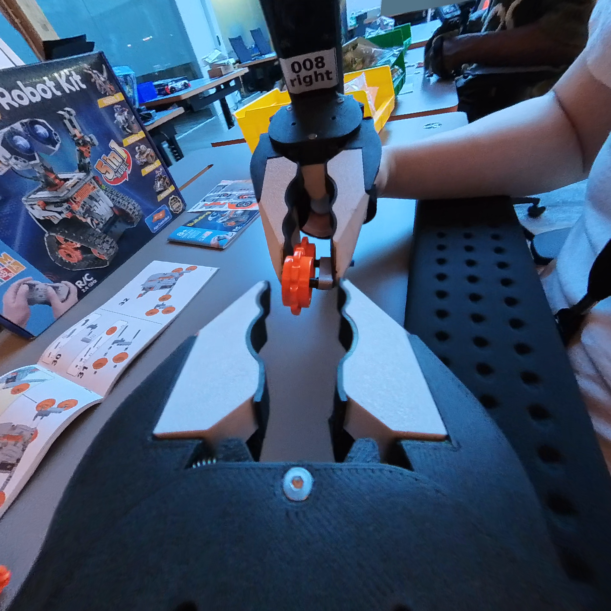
Which object, the spot at pixel (92, 383) or the spot at pixel (244, 113), has more distance to the camera? -> The spot at pixel (244, 113)
Which object, the spot at pixel (118, 393) or the spot at pixel (390, 454), has more distance to the camera? -> The spot at pixel (118, 393)
Which object, the spot at pixel (526, 215) or the spot at pixel (109, 143), has more distance to the camera? -> The spot at pixel (526, 215)
What's the distance from my viewpoint to the spot at pixel (574, 9)? Don't use digits. -> Five hundred eighty-seven millimetres
Based on this photo, what's the distance between the spot at pixel (526, 215) and the spot at pixel (92, 383)? Don't use digits. -> One thousand eight hundred seventy-eight millimetres
